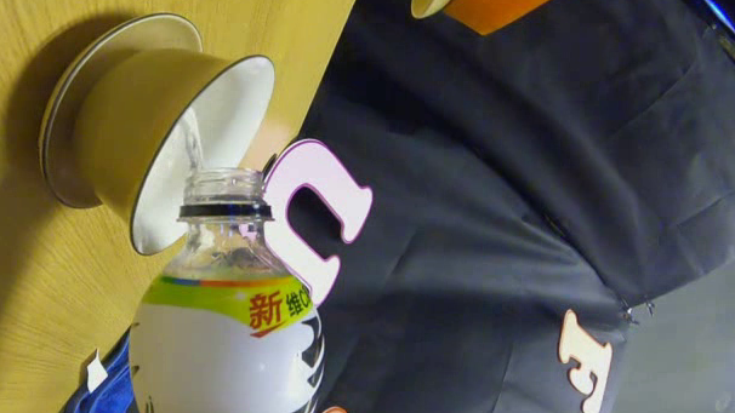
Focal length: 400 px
the point at x=221, y=206 depth (from camera)	10.7 centimeters
depth to the point at x=217, y=349	8.9 centimeters
the point at x=182, y=299 depth estimate	9.2 centimeters
the point at x=221, y=216 depth	10.6 centimeters
straight-line distance the point at x=286, y=394 to the point at x=217, y=349	2.7 centimeters
the point at x=245, y=227 distance from viewpoint	11.2 centimeters
measured depth of the point at x=286, y=394	9.7 centimeters
